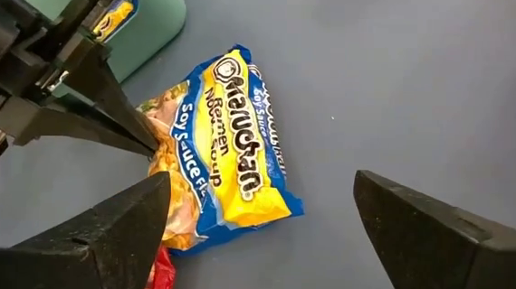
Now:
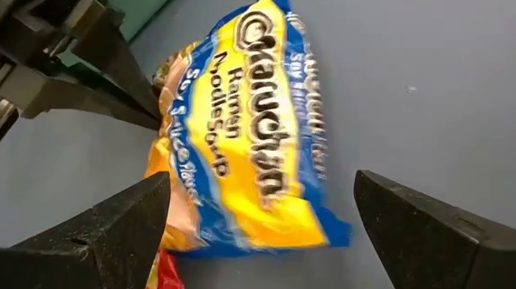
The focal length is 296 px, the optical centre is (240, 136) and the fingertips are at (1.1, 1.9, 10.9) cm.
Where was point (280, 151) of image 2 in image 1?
[255, 156]
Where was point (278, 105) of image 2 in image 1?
[250, 124]
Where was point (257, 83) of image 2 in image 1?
[234, 111]
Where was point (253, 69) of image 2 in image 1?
[230, 102]
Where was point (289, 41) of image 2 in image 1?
[251, 81]
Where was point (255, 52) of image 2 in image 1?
[231, 90]
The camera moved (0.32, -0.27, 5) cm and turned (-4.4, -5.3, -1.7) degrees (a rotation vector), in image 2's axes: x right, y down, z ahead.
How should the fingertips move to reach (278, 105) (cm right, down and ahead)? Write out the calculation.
In image 1: (250, 124)
Lens distortion: small
Without the rotation = (250, 124) rotated by (4.4, 5.3, 1.7) degrees = (278, 102)
Disparity in y = 102 - 105 = -3 px, too small to triangulate
Estimated depth ~ 12.2 cm
Right of the camera = (x - centre x) * depth / focal length = (278 - 240) * 12.2 / 296 = 1.6 cm
Down from the camera = (y - centre y) * depth / focal length = (105 - 136) * 12.2 / 296 = -1.3 cm
Offset = (right, down, depth) - fingertips = (1.6, -1.3, 12.2) - (1.1, 1.9, 10.9) = (0.5, -3.2, 1.3) cm
Would the fingertips close on that exact spot? no
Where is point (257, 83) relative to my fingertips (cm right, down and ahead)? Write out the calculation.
In image 1: (234, 111)
Lens distortion: small
Without the rotation = (234, 111) rotated by (4.4, 5.3, 1.7) degrees = (263, 88)
Disparity in x = 263 - 257 = 6 px, too small to triangulate
Estimated depth ~ 13.0 cm
Right of the camera = (x - centre x) * depth / focal length = (257 - 240) * 13.0 / 296 = 0.7 cm
Down from the camera = (y - centre y) * depth / focal length = (83 - 136) * 13.0 / 296 = -2.3 cm
Offset = (right, down, depth) - fingertips = (0.7, -2.3, 13.0) - (1.1, 1.9, 10.9) = (-0.4, -4.2, 2.1) cm
Would the fingertips close on that exact spot? no
